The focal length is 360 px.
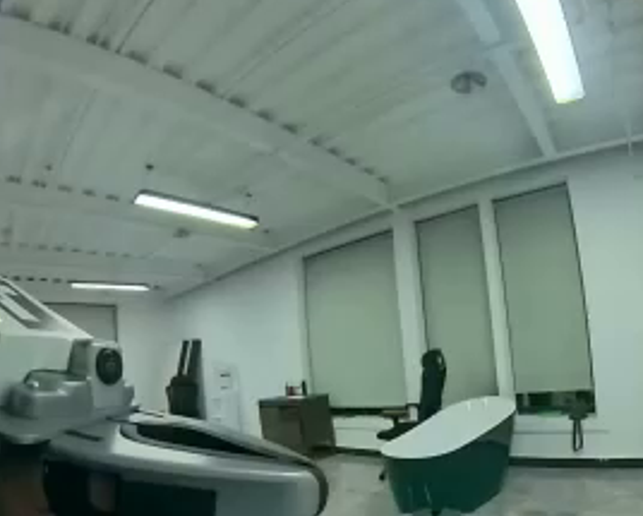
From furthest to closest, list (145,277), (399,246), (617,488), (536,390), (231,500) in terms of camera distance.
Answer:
(145,277) > (399,246) > (536,390) > (617,488) > (231,500)

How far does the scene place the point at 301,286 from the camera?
15.628 feet

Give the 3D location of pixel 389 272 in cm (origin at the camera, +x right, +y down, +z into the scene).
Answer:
(72.6, 14.6, 390.5)

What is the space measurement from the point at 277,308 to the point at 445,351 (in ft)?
7.906

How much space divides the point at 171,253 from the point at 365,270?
2880 mm

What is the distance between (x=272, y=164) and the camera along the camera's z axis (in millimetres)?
3278

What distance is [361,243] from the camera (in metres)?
4.292

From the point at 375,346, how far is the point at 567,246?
2.237 metres

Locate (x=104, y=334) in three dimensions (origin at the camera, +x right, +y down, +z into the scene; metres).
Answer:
(-3.626, 1.102, 5.873)

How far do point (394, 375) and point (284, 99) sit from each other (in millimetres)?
2718

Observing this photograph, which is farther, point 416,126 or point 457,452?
point 416,126

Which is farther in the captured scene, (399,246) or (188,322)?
(188,322)

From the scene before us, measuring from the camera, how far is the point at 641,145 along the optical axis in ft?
7.539

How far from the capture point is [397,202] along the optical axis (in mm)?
3714

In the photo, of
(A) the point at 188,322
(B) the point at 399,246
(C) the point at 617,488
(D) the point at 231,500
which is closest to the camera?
(D) the point at 231,500

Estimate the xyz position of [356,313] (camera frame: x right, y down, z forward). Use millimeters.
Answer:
(381, 623, 4129)

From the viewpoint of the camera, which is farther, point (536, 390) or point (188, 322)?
point (188, 322)

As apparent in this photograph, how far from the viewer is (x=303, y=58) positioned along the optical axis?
219.6 cm

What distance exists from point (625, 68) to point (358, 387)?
385.7cm

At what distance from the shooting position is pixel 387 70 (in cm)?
225.1

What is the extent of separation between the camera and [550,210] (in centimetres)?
285.3

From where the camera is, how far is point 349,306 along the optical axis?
4.229 meters

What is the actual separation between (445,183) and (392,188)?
0.578m
